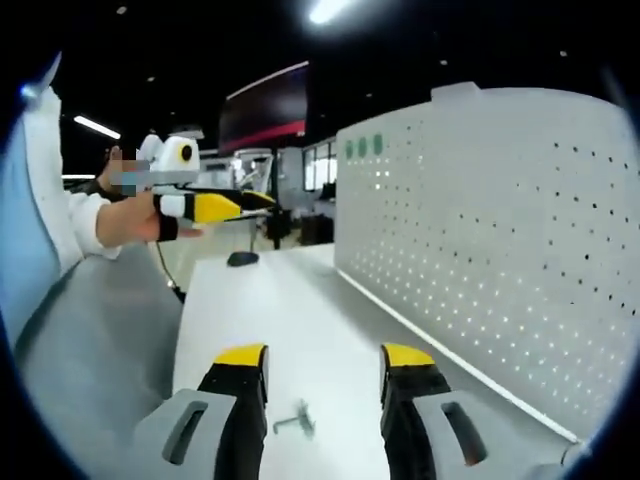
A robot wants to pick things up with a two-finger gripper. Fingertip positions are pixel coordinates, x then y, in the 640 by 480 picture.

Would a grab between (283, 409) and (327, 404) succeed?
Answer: Yes

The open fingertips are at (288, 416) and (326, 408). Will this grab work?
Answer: Yes

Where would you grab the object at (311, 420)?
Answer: [[295, 416], [320, 410]]

